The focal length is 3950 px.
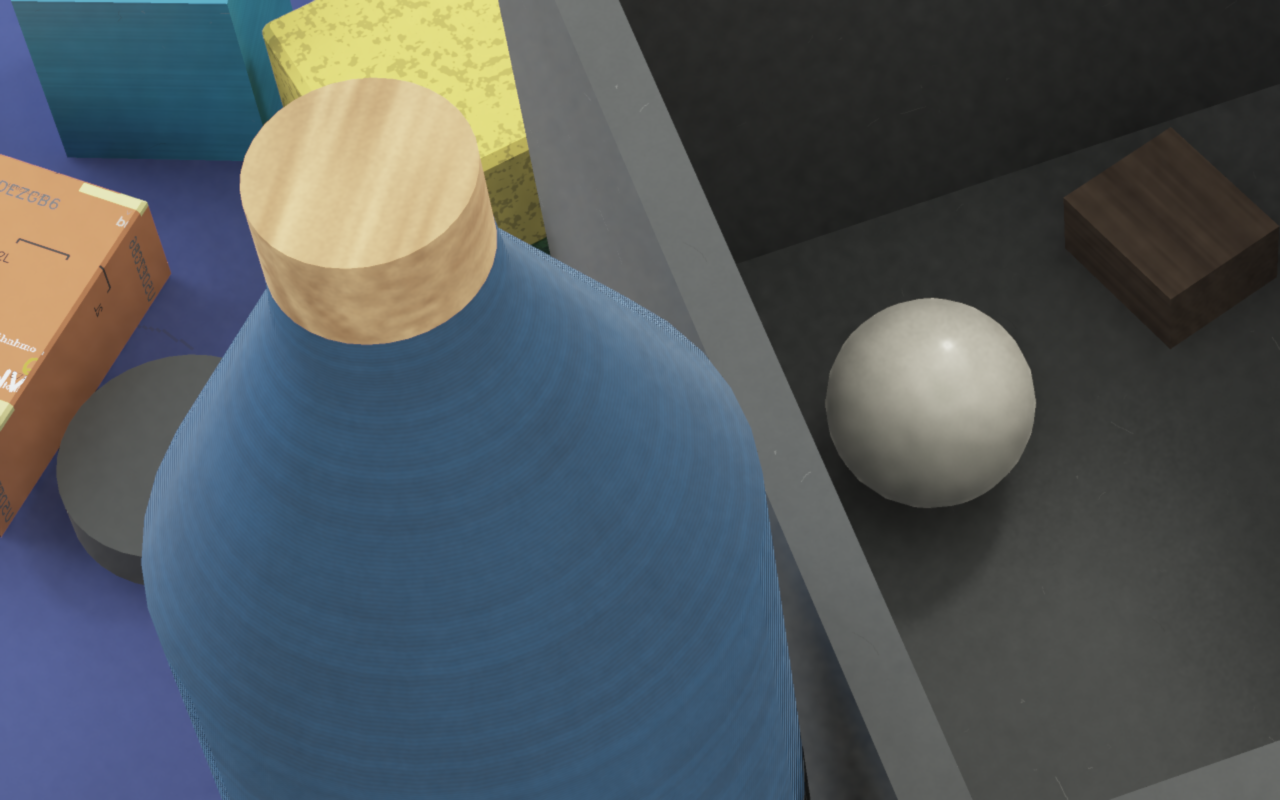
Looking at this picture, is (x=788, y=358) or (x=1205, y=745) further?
(x=788, y=358)

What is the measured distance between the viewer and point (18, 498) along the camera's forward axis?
2.780ft

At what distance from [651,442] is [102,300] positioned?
34.9 cm

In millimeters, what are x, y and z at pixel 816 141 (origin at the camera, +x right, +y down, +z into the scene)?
(37, -55, 837)

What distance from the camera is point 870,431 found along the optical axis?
79.3cm

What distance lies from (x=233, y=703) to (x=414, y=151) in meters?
0.089

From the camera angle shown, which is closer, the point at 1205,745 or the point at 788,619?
the point at 788,619

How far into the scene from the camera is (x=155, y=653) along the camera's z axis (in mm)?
826

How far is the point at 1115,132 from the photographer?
868 millimetres

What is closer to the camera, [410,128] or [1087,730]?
[410,128]

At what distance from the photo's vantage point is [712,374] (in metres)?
0.557

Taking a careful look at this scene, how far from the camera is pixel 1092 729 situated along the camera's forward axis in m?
0.785

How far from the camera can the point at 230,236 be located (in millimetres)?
887

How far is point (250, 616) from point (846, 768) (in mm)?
145

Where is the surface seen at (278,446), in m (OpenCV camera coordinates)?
(-0.047, 0.006, 0.512)

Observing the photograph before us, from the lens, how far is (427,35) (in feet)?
2.825
